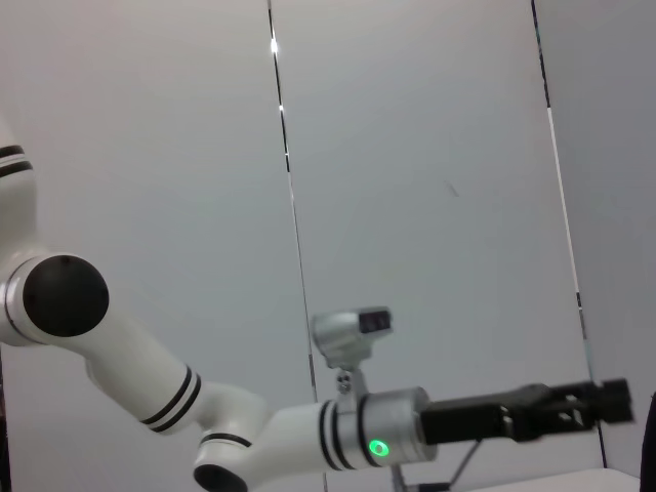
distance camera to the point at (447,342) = 88.3 cm
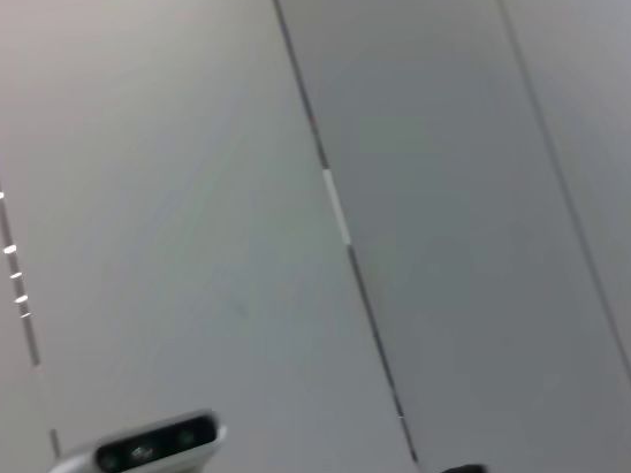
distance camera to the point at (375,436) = 87.5 cm
